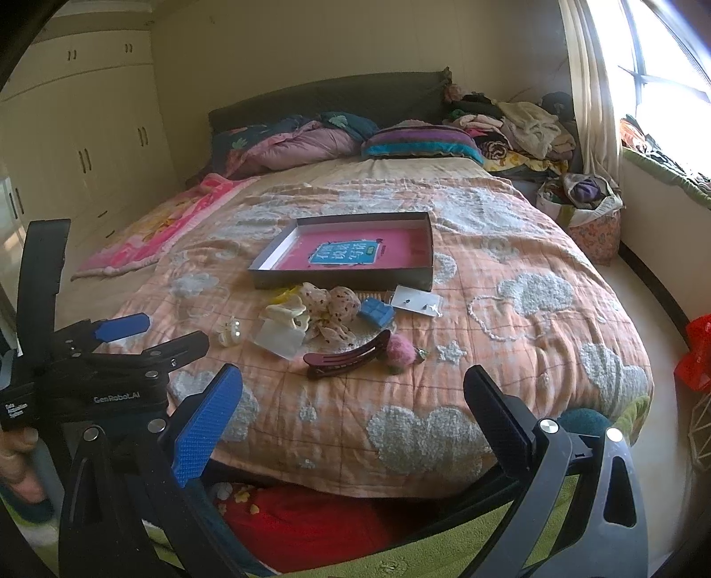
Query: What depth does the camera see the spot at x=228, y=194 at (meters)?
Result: 1.104
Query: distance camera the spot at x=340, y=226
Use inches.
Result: 23.5
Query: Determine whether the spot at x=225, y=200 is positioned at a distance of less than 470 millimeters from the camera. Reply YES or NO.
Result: NO
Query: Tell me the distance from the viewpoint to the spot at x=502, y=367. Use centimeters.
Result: 27.6
